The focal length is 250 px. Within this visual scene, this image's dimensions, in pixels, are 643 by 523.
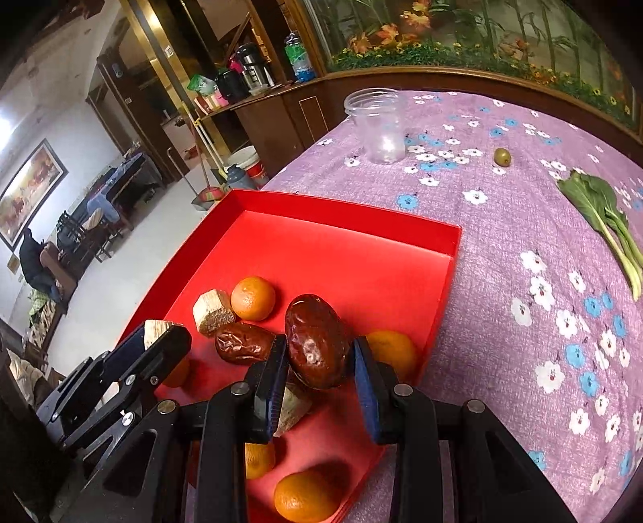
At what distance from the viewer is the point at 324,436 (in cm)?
12.9

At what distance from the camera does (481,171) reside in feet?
0.730

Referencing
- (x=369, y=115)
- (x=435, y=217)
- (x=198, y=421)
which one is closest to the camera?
(x=198, y=421)

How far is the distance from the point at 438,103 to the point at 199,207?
85.48 inches

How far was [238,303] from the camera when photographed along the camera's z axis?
0.569 ft

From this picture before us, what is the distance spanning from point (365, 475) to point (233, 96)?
5.668ft

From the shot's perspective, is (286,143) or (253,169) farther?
(253,169)

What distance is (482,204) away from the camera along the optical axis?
0.196 metres

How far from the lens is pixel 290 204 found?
22.8cm

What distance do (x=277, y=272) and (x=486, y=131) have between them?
14.94 inches

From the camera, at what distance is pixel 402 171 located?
261 millimetres

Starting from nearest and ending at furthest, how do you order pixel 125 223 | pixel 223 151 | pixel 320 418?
pixel 320 418 → pixel 223 151 → pixel 125 223

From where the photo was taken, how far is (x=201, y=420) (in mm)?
65

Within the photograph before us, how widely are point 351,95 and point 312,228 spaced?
0.184 metres

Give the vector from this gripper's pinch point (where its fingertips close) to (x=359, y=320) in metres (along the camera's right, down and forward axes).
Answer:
(0.028, -0.007, 0.039)

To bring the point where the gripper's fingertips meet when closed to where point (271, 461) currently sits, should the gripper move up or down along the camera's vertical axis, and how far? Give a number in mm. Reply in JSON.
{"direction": "down", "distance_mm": 71}

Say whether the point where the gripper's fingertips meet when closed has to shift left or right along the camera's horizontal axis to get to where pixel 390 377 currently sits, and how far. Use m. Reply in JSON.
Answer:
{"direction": "right", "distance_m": 0.027}

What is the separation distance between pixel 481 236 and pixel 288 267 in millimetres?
172

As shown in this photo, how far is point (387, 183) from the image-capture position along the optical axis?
10.07 inches

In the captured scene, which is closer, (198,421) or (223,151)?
(198,421)

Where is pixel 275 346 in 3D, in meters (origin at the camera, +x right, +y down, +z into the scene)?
(-0.019, 0.031, 0.106)

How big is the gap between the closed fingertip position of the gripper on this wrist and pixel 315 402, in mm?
45

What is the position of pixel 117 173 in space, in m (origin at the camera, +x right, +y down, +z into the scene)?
(-2.752, -1.425, 2.332)

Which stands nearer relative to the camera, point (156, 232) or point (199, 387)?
point (199, 387)

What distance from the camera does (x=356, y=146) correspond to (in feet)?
1.041

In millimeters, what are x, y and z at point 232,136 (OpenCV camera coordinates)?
(-714, -1178, 1734)

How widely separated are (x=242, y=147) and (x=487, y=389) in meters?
2.184
